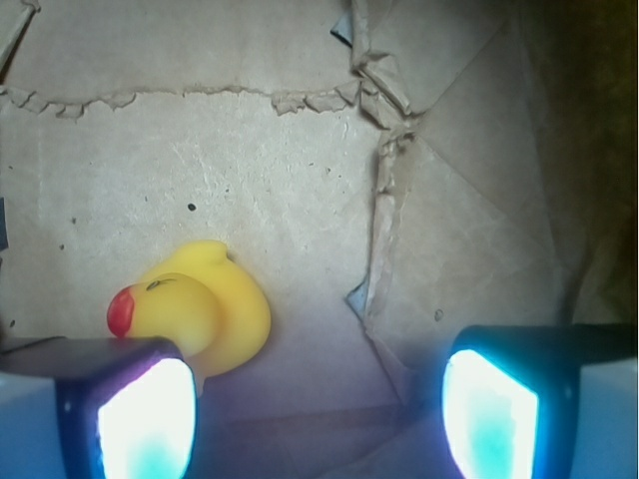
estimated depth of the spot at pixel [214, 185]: 0.087 m
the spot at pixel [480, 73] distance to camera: 0.095 m
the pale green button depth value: no pale green button visible
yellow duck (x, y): [206, 309]
